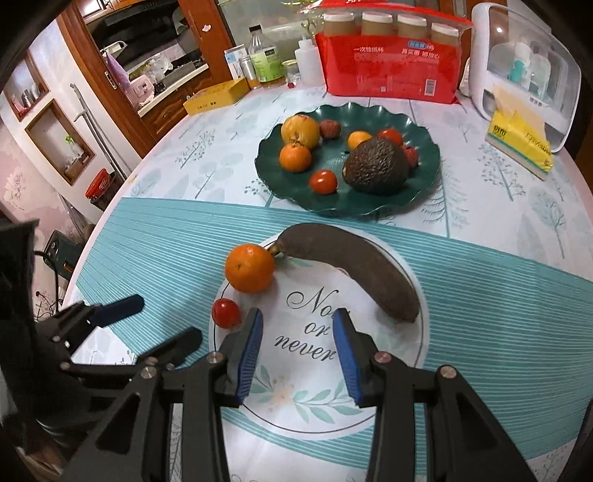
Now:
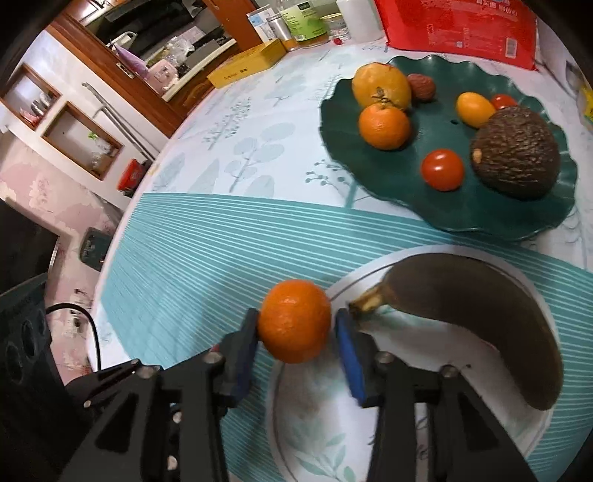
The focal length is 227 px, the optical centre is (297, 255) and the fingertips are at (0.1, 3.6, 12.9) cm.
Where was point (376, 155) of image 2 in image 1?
[288, 176]
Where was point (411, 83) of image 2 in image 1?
[321, 128]
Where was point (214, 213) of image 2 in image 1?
[182, 211]
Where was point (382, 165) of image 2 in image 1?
[292, 181]
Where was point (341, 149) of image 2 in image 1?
[268, 172]
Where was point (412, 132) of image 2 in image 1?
[314, 160]
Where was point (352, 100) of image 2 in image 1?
[280, 139]
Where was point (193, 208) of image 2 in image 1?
[166, 208]
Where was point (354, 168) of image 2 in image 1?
[272, 184]
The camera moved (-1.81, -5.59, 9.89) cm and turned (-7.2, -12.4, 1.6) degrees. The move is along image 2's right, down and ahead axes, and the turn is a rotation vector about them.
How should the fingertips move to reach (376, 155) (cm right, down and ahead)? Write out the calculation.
Match in image 1: (288, 176)
Lens distortion: too large to triangulate
Depth ≈ 15.2 cm
Right of the camera ≈ 6.0 cm
Down from the camera ≈ -7.5 cm
From the fingertips = (right, down, depth) - fingertips = (6.0, -7.5, 15.2) - (0.1, 3.6, 12.9) = (5.9, -11.1, 2.3) cm
Is that point where the fingertips would close? no
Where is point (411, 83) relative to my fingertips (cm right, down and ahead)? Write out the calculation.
Match in image 1: (321, 128)
Lens distortion: too large to triangulate
Depth ≈ 14.4 cm
Right of the camera ≈ 10.4 cm
Down from the camera ≈ -15.7 cm
From the fingertips = (right, down, depth) - fingertips = (10.4, -15.7, 14.4) - (0.1, 3.6, 12.9) = (10.3, -19.3, 1.5) cm
Is that point where the fingertips would close? no
